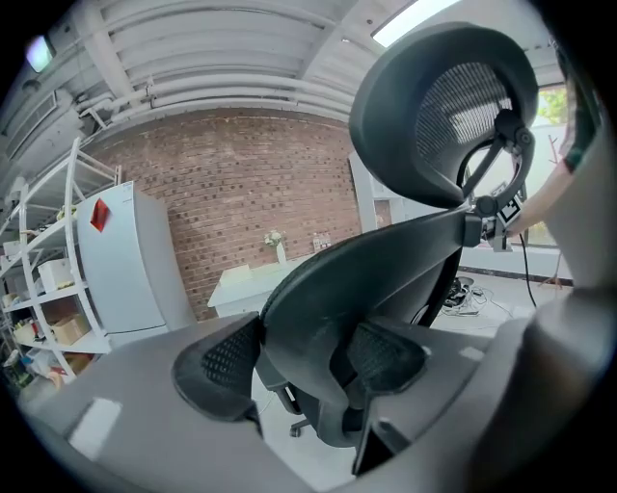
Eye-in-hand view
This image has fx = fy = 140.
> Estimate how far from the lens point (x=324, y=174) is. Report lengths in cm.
Approximately 167.7 cm
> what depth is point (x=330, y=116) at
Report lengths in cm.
Approximately 162.9 cm
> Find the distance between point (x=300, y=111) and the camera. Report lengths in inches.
Approximately 58.2 in
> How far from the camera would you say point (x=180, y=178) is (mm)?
Approximately 1036 mm
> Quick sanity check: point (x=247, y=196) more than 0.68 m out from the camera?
Yes
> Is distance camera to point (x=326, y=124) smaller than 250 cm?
Yes
